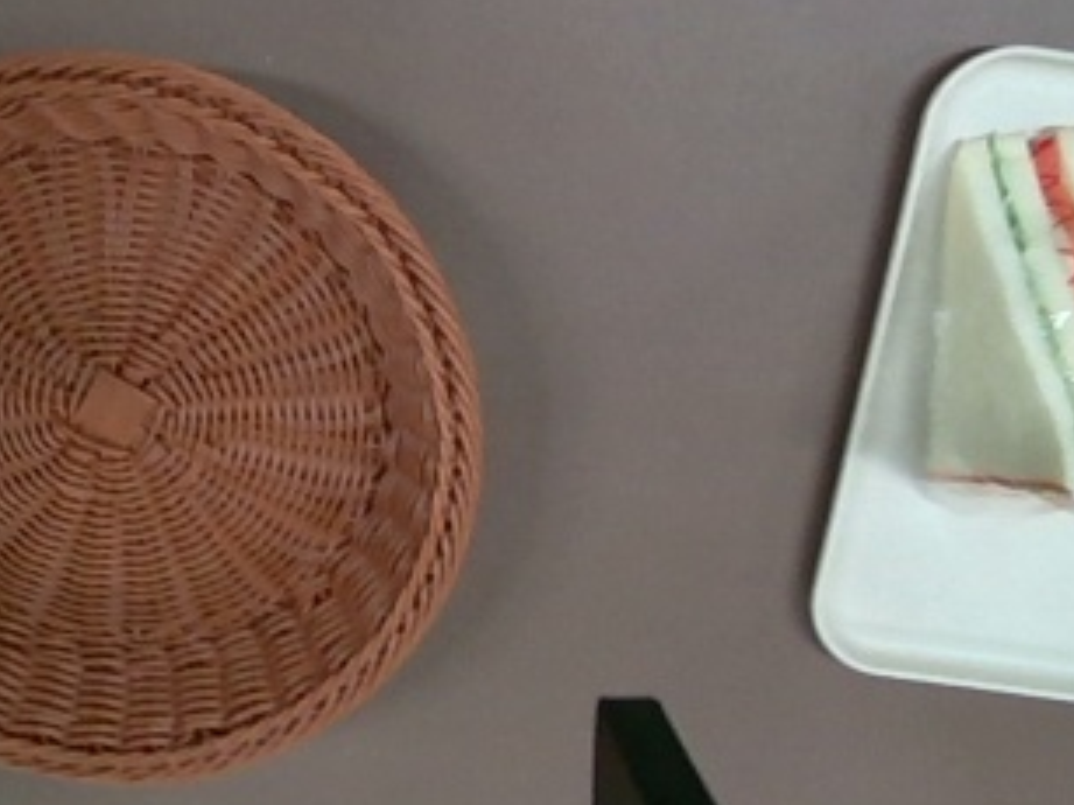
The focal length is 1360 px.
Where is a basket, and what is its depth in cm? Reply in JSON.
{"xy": [106, 428], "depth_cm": 56.1}
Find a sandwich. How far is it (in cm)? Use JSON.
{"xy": [1047, 393], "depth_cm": 47.5}
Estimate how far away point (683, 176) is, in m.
0.537
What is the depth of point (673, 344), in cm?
55.4
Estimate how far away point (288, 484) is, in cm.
56.2
